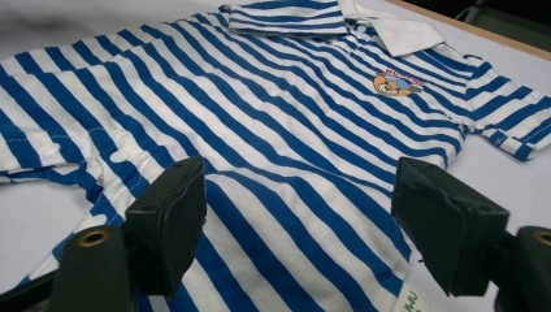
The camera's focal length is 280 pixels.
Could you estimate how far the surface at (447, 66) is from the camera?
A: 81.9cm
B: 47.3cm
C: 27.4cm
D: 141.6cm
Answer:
C: 27.4cm
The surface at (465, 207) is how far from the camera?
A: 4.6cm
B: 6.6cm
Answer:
B: 6.6cm
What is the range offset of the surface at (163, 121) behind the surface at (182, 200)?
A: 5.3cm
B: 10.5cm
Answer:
B: 10.5cm
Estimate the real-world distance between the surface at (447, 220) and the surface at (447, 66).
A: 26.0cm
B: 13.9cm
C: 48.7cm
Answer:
A: 26.0cm
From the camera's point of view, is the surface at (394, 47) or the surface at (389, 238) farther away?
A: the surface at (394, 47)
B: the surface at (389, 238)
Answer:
A: the surface at (394, 47)
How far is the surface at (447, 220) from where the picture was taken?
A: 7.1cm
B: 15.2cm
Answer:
A: 7.1cm
